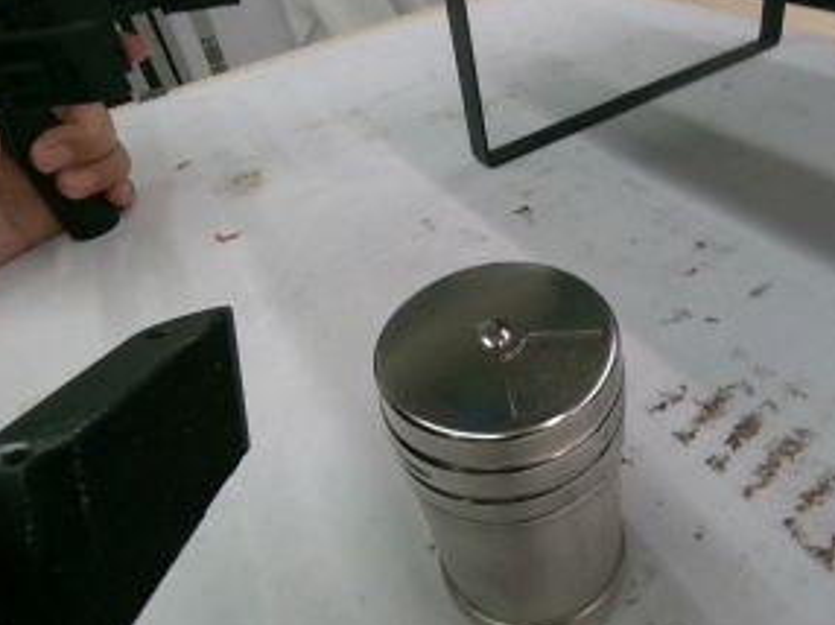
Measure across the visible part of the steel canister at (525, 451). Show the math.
Physical size ≈ 3.6 cm
Edge pixels: (398, 451), (620, 451)
Size in pixels = 620 − 398 = 222 px
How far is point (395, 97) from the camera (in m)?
0.395
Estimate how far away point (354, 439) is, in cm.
19.1
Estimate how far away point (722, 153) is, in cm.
29.2
